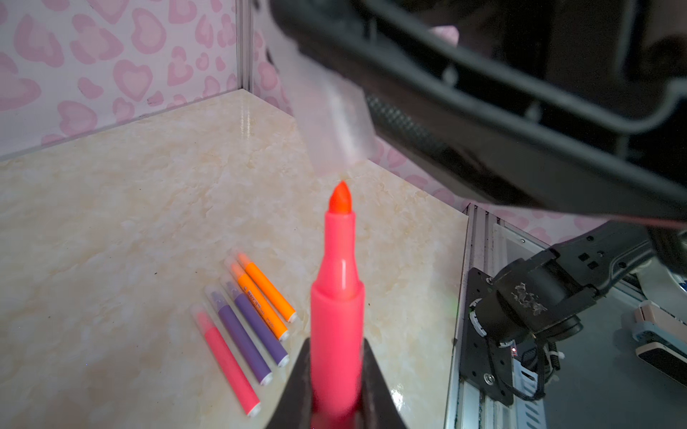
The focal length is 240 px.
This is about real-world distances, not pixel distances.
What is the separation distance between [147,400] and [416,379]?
0.303 meters

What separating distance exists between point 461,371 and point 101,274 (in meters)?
0.479

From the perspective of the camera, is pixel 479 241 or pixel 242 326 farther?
pixel 479 241

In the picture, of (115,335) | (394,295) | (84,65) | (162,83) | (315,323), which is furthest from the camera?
(162,83)

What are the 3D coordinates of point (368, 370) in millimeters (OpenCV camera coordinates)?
(10, 41, 68)

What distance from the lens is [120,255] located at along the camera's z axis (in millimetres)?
318

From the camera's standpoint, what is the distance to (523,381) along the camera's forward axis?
34.4cm

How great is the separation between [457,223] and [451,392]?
13.29 inches

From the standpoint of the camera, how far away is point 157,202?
38.6 cm

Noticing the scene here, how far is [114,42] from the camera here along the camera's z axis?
0.442 m

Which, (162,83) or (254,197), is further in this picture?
(162,83)

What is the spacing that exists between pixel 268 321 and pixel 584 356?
51.5cm

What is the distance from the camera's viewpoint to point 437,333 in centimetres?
36.3

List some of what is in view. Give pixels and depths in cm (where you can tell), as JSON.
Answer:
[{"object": "tabletop", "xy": [130, 222], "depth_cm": 35.1}, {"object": "clear cap", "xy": [331, 122]}, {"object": "pink-red pen", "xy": [336, 297], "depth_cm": 6.0}]

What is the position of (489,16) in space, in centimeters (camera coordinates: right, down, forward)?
(4.4, -5.2, 6.8)

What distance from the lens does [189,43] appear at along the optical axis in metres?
0.559

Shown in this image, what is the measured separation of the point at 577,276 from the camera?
268 millimetres

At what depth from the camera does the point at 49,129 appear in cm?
42.0
